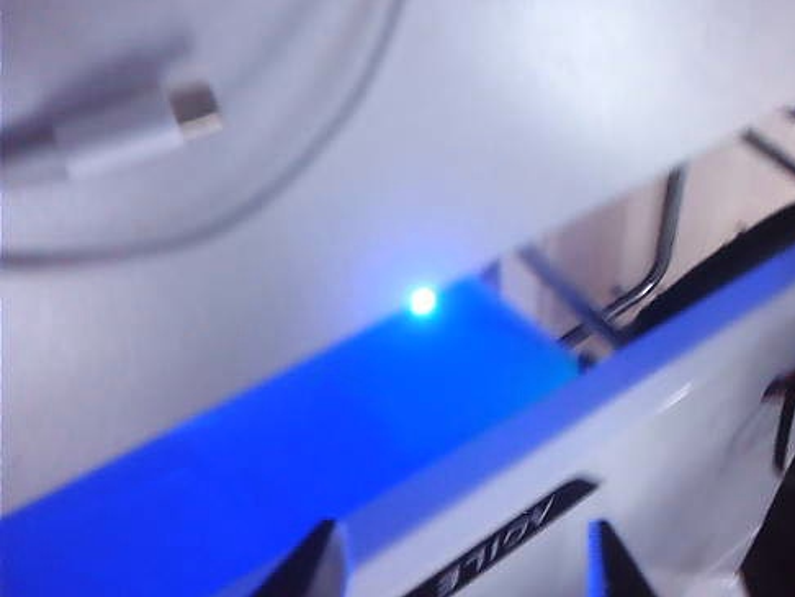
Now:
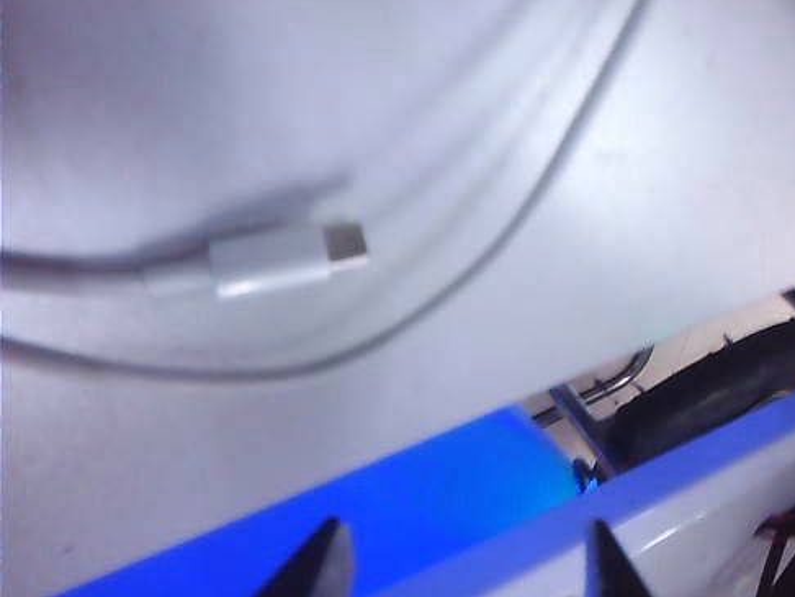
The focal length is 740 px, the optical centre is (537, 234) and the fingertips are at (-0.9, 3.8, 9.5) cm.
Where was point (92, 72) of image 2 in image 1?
out of view
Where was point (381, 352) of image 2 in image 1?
[263, 217]
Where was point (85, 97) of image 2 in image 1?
out of view
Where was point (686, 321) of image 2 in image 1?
[638, 171]
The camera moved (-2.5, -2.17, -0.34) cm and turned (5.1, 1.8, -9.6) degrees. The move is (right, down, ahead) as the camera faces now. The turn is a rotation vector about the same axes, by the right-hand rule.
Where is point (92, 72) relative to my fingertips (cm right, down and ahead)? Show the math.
In image 1: out of view, so can't triangulate
Depth by eye ≈ 9.7 cm
Right of the camera = (x − centre x) × depth / focal length = (92 − 537) × 9.7 / 740 = -5.8 cm
Down from the camera = (y − centre y) × depth / focal length = (72 − 234) × 9.7 / 740 = -2.1 cm
Offset = (right, down, depth) − fingertips = (-5.8, -2.1, 9.7) − (-0.9, 3.8, 9.5) = (-4.9, -5.9, 0.2) cm
Would the fingertips close on that exact spot? no
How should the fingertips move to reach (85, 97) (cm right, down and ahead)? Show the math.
In image 1: out of view, so can't triangulate
Depth by eye ≈ 9.9 cm
Right of the camera = (x − centre x) × depth / focal length = (85 − 537) × 9.9 / 740 = -6.0 cm
Down from the camera = (y − centre y) × depth / focal length = (97 − 234) × 9.9 / 740 = -1.8 cm
Offset = (right, down, depth) − fingertips = (-6.0, -1.8, 9.9) − (-0.9, 3.8, 9.5) = (-5.1, -5.6, 0.4) cm
Would the fingertips close on that exact spot? no
